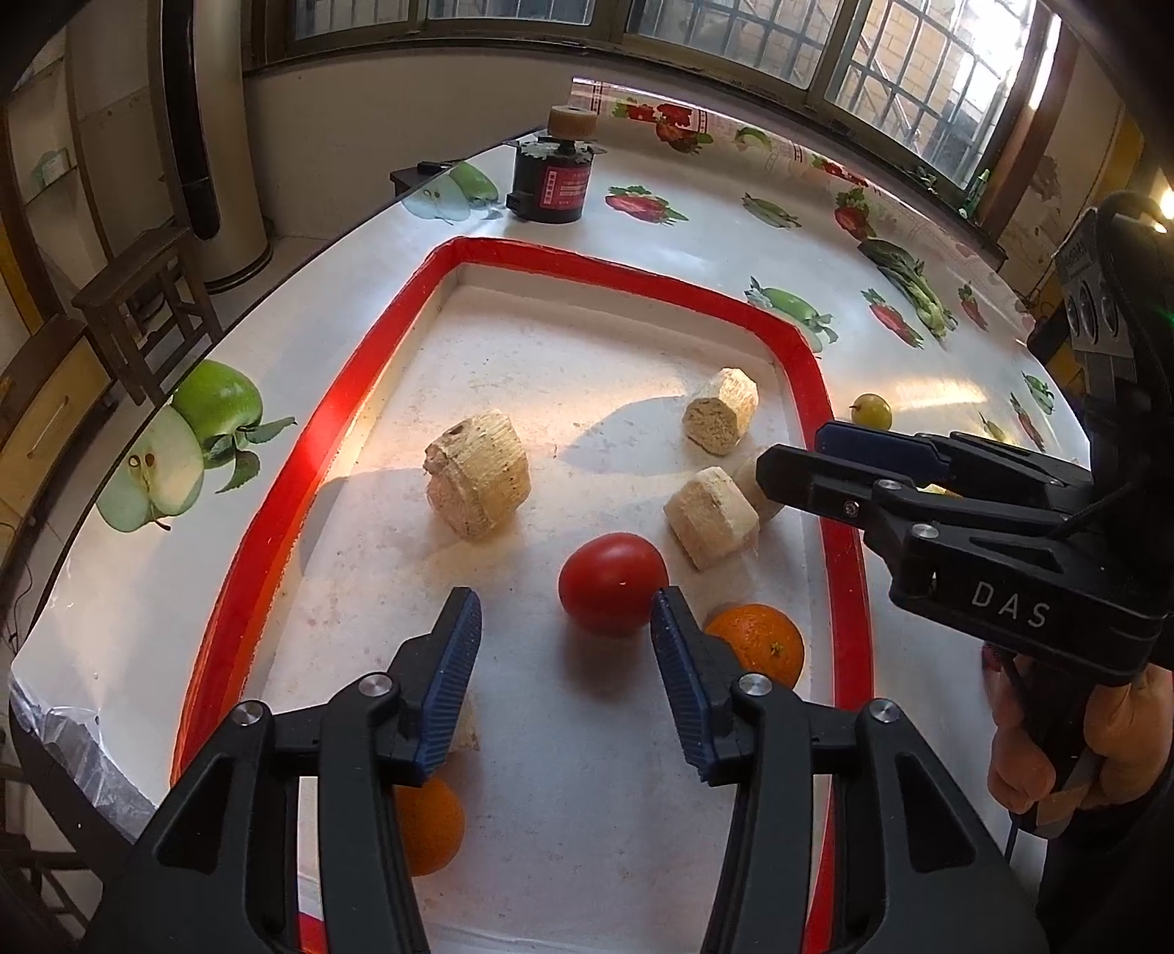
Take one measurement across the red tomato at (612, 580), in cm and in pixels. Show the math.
True size ≈ 3.2 cm
Endpoints: (587, 629), (636, 536)
Apparent size = √((636 − 587)² + (629 − 536)²) = 105 px
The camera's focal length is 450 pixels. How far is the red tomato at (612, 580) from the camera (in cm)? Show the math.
Depth = focal length × true size / apparent size = 450 × 3.2 / 105 = 13.7 cm
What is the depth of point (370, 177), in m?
1.277
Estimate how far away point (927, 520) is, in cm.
8.5
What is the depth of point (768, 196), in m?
0.455
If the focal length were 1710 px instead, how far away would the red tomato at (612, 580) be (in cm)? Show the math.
Depth = focal length × true size / apparent size = 1710 × 3.2 / 105 = 52.1 cm
